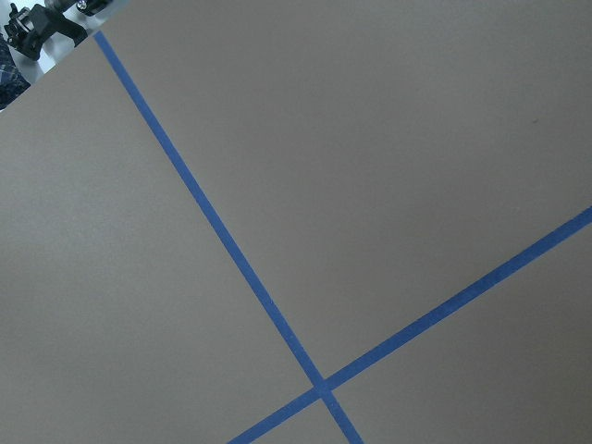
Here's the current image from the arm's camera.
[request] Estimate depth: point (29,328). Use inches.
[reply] 16.4 inches
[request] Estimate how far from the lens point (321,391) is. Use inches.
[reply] 13.8 inches
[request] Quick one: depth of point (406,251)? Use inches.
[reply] 13.6 inches
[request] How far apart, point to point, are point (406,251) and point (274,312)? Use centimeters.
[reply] 12.1 centimeters
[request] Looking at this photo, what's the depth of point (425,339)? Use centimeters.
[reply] 33.7 centimeters
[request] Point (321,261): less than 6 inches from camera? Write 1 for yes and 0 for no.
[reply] 0
